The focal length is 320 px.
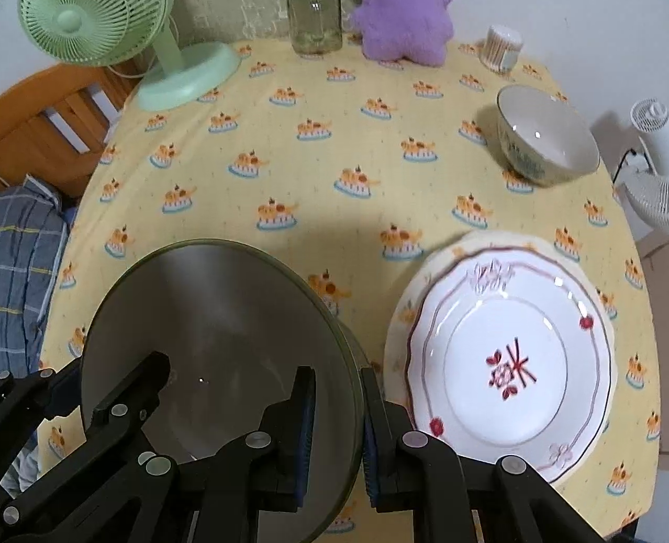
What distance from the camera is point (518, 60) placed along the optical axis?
409mm

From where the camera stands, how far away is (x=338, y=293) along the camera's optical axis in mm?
264

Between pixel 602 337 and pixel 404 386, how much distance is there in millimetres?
174

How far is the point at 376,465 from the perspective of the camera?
0.228 ft

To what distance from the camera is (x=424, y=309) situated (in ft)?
0.665

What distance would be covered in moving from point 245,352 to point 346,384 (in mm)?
66

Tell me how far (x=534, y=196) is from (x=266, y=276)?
0.314 meters

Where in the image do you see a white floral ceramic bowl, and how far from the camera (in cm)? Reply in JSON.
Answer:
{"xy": [547, 134], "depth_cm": 29.0}

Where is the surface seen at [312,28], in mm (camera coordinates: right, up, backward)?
(-30, 339, -354)

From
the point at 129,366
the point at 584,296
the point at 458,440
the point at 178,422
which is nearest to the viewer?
the point at 129,366

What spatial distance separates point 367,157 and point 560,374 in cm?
27.2

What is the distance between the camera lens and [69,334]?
0.257 m

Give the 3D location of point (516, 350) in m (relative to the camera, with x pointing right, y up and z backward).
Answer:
(0.141, -0.058, -0.215)

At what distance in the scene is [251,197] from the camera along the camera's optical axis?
304mm

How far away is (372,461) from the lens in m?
0.072

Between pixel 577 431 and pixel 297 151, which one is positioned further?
pixel 297 151

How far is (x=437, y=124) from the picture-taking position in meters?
0.336

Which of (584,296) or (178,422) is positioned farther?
(584,296)
